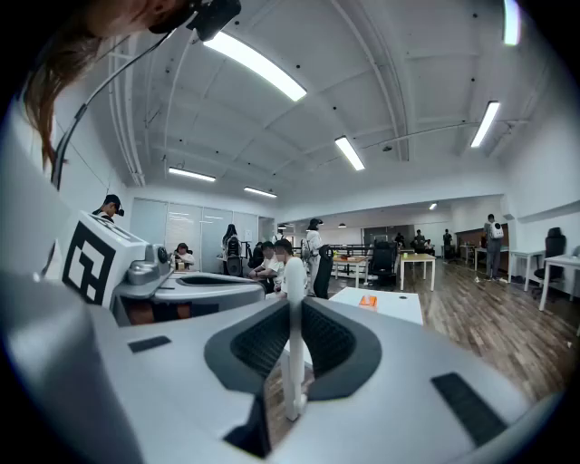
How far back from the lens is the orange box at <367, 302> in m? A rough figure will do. 0.6 m.
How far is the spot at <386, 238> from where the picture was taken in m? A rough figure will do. 5.2 m.
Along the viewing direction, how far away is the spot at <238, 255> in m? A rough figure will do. 3.5 m.
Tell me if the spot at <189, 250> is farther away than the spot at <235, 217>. No.
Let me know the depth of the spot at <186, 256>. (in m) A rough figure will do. 2.8 m.
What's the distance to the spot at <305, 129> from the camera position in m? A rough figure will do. 2.7 m.
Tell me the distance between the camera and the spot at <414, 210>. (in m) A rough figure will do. 4.5 m.
